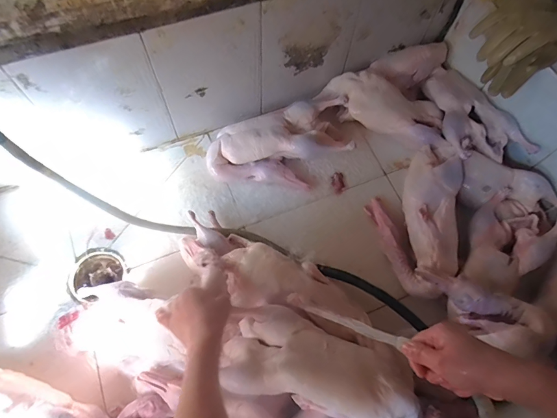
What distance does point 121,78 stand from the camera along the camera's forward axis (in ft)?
2.06

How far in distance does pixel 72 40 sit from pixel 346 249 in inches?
23.15

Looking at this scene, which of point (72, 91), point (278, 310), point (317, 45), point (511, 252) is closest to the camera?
point (278, 310)

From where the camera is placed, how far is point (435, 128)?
2.596 ft

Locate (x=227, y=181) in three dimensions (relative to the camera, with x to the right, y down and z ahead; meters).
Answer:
(-0.109, -0.059, 0.796)

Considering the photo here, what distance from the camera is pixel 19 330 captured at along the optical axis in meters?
0.67

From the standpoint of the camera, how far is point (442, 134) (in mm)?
764

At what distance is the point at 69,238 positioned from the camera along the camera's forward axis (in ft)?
2.46

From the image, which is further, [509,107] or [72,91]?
[509,107]

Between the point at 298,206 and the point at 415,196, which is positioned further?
the point at 298,206

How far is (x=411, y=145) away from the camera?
78.6 cm

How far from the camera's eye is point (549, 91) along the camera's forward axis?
66.3 cm

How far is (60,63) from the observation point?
564 mm

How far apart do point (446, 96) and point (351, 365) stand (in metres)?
0.59

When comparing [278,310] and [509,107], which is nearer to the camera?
[278,310]

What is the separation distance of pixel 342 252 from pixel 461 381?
393 millimetres

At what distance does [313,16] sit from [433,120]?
0.33 metres

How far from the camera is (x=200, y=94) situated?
0.74 m

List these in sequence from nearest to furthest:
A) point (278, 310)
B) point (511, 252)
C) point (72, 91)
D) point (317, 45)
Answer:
point (278, 310)
point (72, 91)
point (511, 252)
point (317, 45)

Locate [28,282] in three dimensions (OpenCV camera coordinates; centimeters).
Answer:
(-47.8, 14.0, 71.0)

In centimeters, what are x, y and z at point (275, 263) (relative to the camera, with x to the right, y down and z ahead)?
(-0.5, 8.8, 59.9)

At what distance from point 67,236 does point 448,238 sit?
734mm

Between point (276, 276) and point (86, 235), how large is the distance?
426 mm
